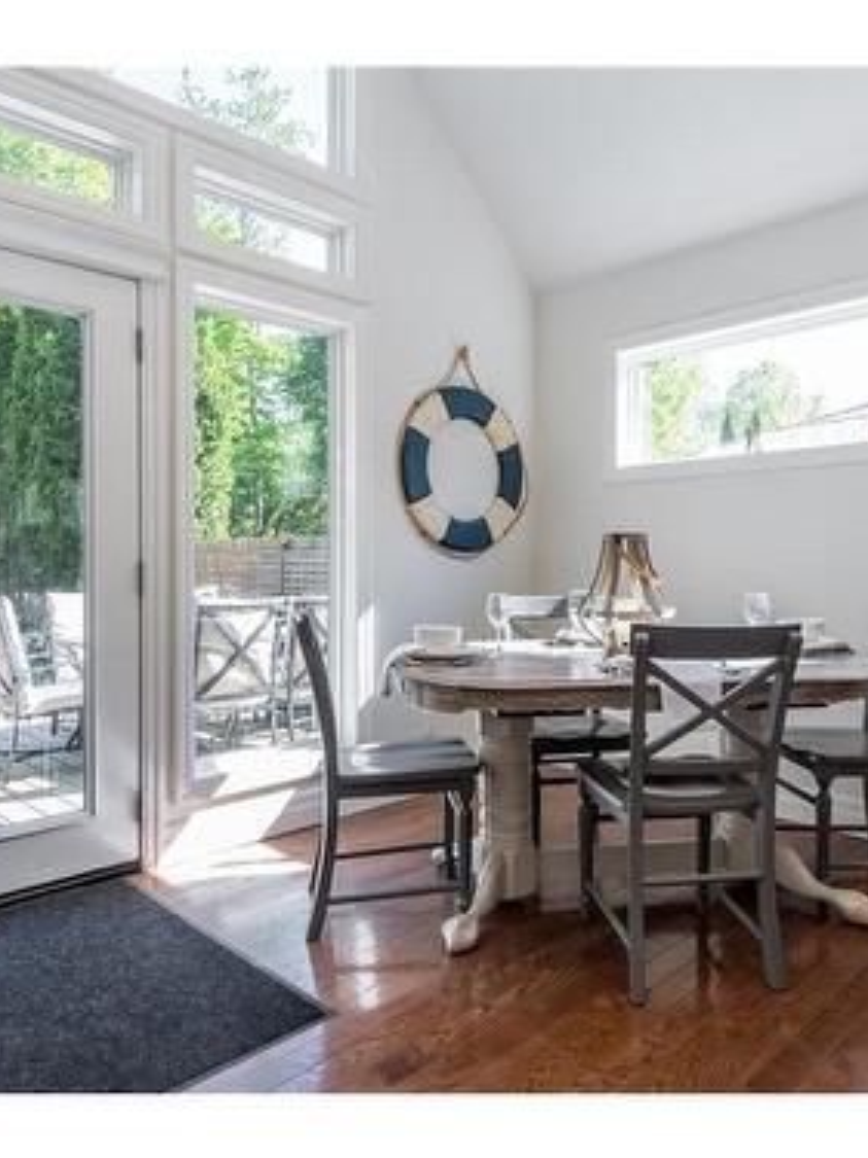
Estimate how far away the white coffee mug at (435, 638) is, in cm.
262.7
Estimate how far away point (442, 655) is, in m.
2.54
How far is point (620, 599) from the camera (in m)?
2.53
